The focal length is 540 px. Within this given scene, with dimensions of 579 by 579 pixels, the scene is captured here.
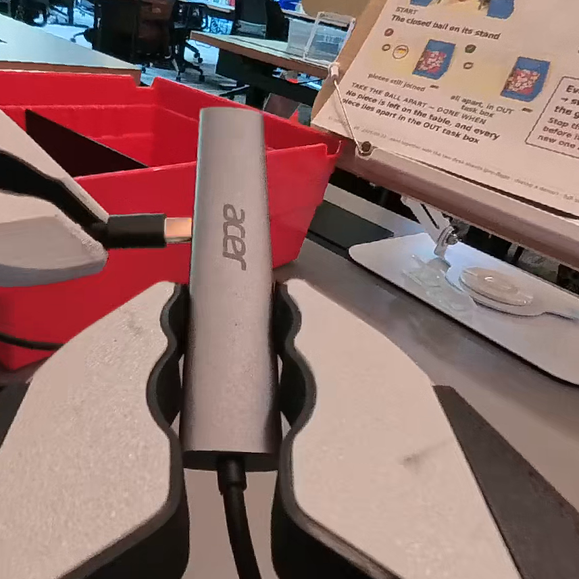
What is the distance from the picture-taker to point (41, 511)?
67 millimetres

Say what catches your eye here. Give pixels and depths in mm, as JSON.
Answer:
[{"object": "plug", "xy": [144, 230], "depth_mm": 146}, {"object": "hub", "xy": [232, 235], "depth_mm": 142}]

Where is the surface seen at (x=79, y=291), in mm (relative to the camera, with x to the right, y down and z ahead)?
(-109, 3, 268)

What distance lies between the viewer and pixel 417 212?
1.566 feet

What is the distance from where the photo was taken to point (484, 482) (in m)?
0.079

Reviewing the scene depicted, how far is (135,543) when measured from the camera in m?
0.064

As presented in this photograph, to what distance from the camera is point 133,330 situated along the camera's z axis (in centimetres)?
10.4

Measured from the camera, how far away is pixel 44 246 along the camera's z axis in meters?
0.129

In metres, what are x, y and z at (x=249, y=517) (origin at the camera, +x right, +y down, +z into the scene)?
(-0.018, 0.097, 0.222)

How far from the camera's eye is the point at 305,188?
0.407 m

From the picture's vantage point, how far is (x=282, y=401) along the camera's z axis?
0.107 m
